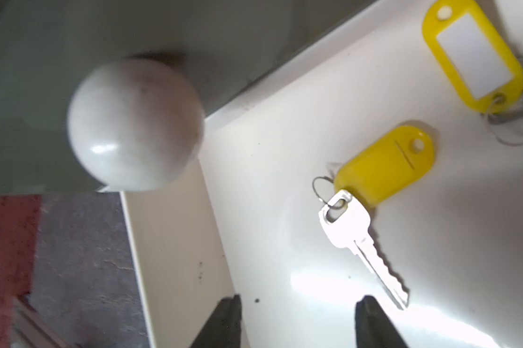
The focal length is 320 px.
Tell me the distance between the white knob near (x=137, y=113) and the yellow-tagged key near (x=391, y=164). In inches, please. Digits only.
4
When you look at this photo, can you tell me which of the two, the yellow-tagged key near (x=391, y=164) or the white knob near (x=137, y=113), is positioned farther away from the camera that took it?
yellow-tagged key
